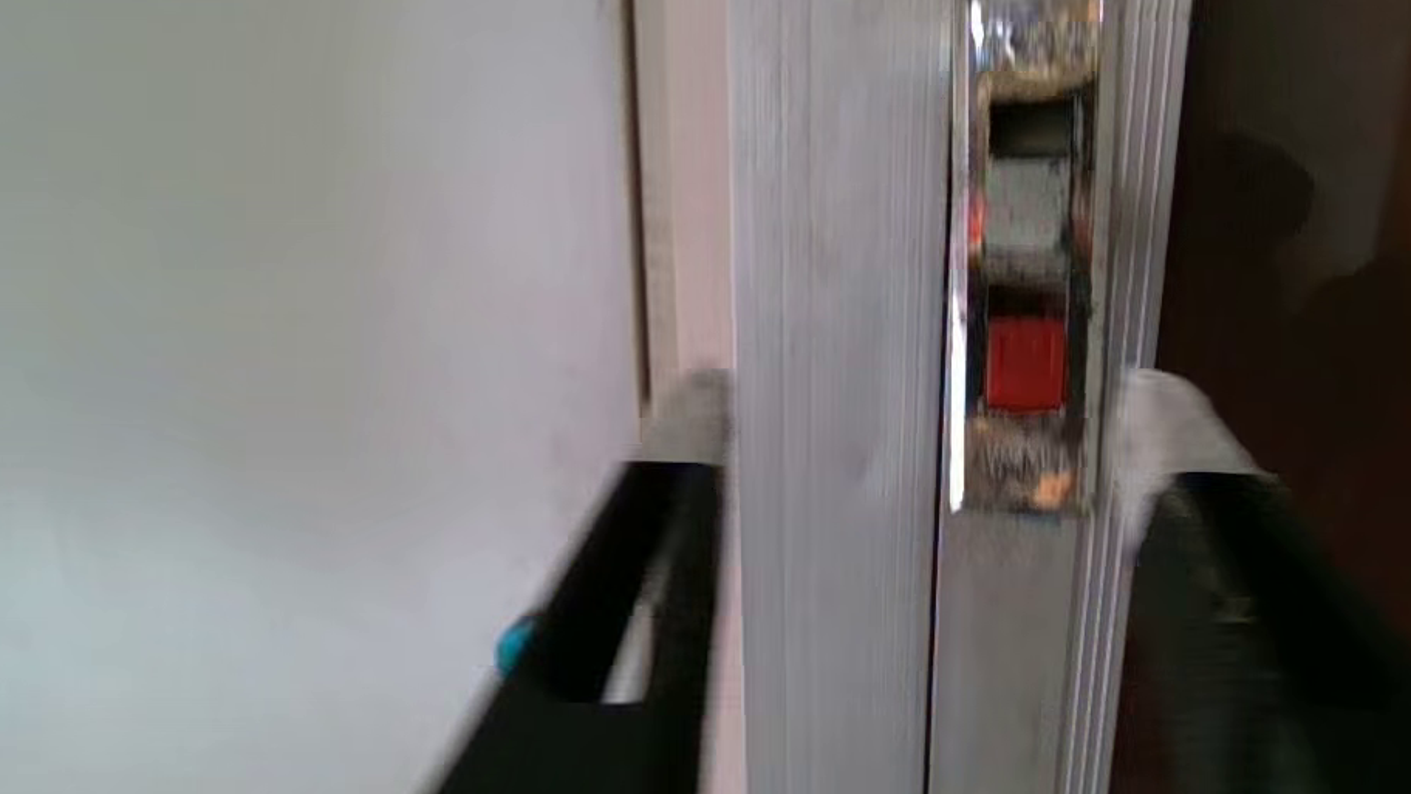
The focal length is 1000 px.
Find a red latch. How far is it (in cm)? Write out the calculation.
Location: (1026, 359)
Opposite edges: (1025, 316), (1025, 414)
Apparent size = 414 - 316 = 98 px
Actual size ~ 1.4 cm
Depth = focal length * actual size / apparent size = 1000 * 1.4 / 98 = 14.3 cm
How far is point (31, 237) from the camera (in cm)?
48.4
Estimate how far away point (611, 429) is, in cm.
43.7
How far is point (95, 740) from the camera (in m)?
0.566
